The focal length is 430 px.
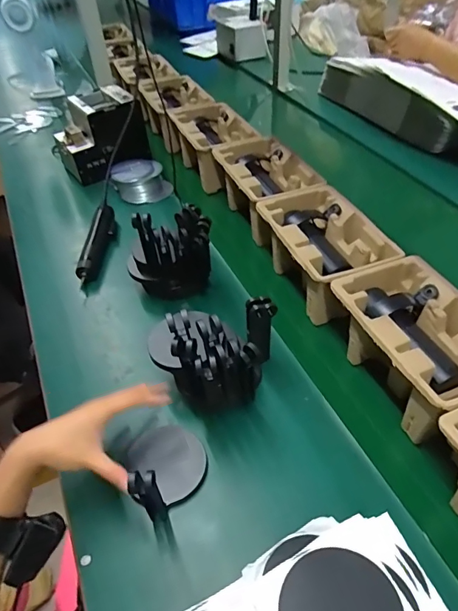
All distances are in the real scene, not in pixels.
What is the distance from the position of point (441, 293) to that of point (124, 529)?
19.50 inches

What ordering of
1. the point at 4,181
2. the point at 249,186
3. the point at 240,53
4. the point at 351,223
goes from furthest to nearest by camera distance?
the point at 240,53 > the point at 4,181 > the point at 249,186 > the point at 351,223

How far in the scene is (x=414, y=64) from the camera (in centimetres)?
122.6

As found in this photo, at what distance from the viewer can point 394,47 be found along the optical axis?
121.8 centimetres

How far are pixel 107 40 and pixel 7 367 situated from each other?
47.52 inches

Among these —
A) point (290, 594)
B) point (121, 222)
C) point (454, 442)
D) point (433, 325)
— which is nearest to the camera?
point (290, 594)

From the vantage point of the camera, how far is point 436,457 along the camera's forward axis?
0.516 m

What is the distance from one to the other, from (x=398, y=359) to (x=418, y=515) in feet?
0.636

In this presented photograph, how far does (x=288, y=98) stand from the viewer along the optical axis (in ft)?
4.517

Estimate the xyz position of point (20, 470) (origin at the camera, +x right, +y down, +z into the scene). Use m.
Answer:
(-0.204, 0.162, 0.414)

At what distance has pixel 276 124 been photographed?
154.9cm

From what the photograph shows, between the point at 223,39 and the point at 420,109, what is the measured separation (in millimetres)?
935

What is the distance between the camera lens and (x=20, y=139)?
4.104 ft

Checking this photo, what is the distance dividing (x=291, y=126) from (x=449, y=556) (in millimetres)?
1360

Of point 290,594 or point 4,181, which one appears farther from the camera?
point 4,181

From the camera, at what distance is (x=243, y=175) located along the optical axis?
0.813 m

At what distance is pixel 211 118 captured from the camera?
104.5 centimetres

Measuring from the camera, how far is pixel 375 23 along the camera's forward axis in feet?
6.466

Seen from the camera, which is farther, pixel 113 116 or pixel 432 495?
pixel 113 116

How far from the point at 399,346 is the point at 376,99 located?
2.958 feet

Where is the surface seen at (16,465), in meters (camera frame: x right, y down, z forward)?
(-0.207, 0.157, 0.413)

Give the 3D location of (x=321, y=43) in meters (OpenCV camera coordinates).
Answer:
(0.352, -0.990, 1.733)

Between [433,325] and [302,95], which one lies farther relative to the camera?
[302,95]
